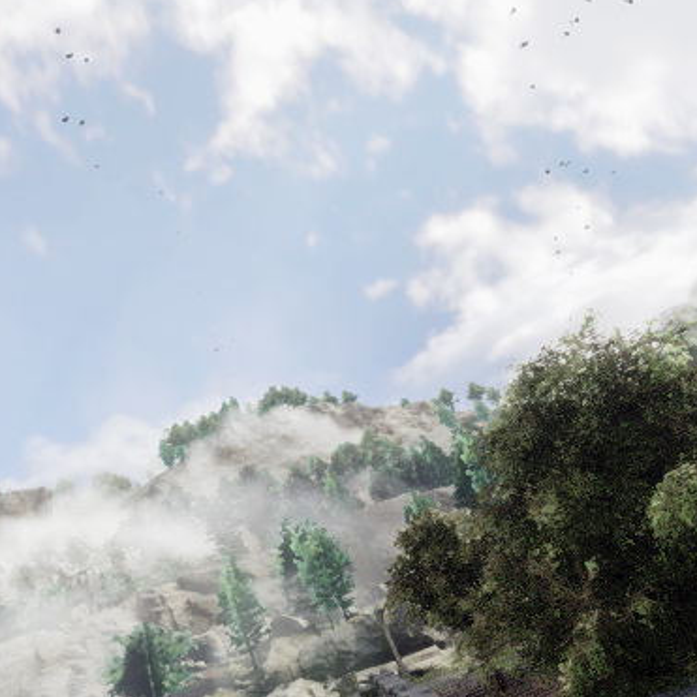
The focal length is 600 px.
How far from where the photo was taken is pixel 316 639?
49.1m

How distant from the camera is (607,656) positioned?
7813 millimetres

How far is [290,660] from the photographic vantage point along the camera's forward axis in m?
49.0

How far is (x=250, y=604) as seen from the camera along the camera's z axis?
55515mm

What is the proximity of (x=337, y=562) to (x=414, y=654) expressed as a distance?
1519 cm

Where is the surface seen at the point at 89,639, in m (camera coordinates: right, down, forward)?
(-34.25, 38.89, 72.87)

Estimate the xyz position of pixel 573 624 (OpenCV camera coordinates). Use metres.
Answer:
(2.85, 3.67, 7.96)

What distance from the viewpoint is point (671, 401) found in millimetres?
8980

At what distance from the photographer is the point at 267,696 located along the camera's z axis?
42.7 meters

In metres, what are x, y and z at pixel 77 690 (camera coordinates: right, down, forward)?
(-33.85, 43.18, 68.53)

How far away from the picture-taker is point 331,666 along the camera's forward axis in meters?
45.3

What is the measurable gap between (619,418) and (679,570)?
85.3 inches

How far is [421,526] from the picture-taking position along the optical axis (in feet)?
86.2

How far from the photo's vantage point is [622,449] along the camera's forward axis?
29.9ft

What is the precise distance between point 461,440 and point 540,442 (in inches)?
1886
